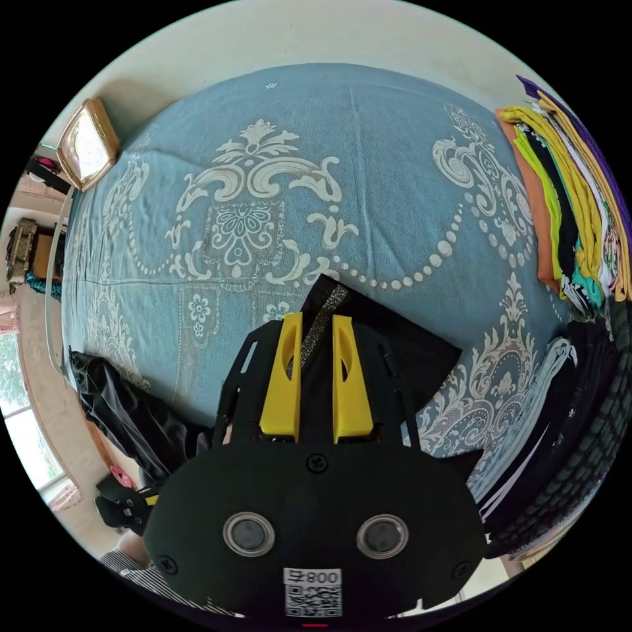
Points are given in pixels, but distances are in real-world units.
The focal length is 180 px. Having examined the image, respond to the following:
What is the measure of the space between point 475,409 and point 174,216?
57.2 cm

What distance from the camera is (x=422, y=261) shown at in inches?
7.92

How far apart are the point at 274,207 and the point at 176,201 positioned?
7.59 inches

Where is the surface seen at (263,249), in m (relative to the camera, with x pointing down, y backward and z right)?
(-0.090, -0.213, -0.070)

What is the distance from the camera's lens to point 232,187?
20.8 cm

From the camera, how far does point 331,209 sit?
204mm

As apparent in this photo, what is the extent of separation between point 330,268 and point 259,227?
0.107 m

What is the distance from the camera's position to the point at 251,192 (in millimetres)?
208

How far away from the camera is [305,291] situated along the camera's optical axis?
0.213m

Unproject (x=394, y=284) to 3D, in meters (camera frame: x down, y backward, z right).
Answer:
(-0.044, -0.206, 0.088)

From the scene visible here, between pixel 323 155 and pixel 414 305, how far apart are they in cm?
23.9

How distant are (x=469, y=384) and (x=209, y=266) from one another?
0.401 meters

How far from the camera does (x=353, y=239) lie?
0.205 meters

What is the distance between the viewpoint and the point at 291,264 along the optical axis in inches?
8.36

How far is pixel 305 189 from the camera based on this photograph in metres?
0.203

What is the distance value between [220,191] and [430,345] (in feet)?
1.163

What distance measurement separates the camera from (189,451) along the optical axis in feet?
0.679

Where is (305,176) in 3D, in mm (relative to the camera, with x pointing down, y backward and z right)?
(-192, -201, -19)
